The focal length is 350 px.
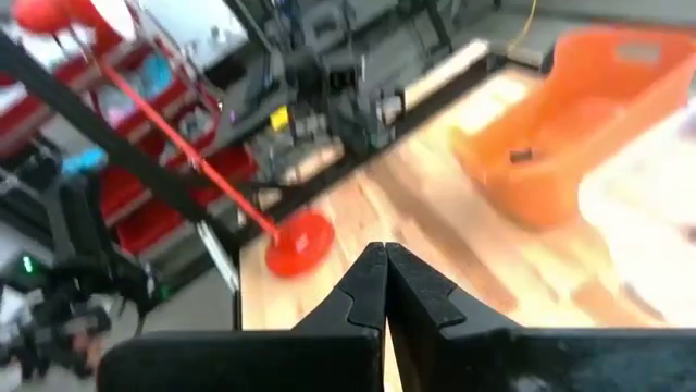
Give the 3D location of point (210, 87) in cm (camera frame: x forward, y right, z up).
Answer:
(252.9, -104.9, 78.8)

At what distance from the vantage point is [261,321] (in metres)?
0.617

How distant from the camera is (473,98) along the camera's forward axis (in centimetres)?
74.6

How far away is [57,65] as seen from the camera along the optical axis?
6.111 feet

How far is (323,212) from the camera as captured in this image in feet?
2.454

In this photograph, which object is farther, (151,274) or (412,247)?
(151,274)

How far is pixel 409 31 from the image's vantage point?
3.617 meters

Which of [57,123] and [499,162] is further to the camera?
[57,123]

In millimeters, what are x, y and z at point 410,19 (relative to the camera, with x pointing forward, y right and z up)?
(3864, 605, 1959)

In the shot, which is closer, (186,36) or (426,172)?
(426,172)

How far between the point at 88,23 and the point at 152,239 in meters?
2.289

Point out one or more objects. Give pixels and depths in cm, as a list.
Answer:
- orange plastic bin (609, 98): 53.3 cm

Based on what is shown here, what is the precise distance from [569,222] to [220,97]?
2.533 metres

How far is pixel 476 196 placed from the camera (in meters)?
0.563

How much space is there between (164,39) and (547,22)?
8.662ft

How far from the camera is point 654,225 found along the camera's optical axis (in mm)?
398

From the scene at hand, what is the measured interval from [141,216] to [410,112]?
2.331 meters

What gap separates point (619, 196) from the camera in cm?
44.2
